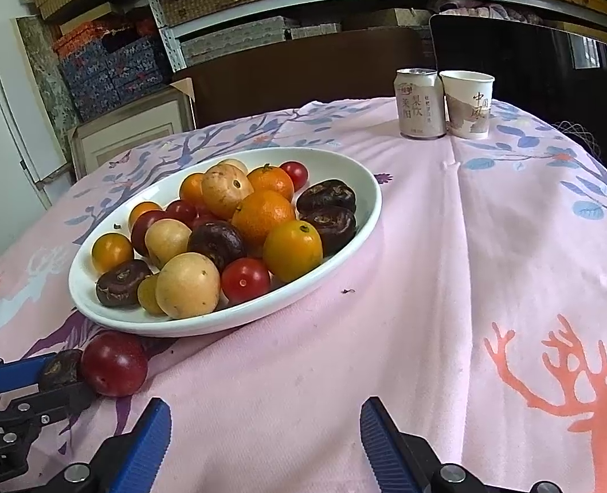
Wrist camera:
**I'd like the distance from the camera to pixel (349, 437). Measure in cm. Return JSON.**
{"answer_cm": 13.7}

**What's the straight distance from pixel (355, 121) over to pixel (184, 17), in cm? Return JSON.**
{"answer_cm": 100.0}

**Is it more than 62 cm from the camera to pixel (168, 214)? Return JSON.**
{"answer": false}

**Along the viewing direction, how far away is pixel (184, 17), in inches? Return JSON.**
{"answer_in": 42.1}

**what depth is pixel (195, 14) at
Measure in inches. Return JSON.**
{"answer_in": 41.7}

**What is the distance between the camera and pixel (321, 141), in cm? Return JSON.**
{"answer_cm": 47.3}

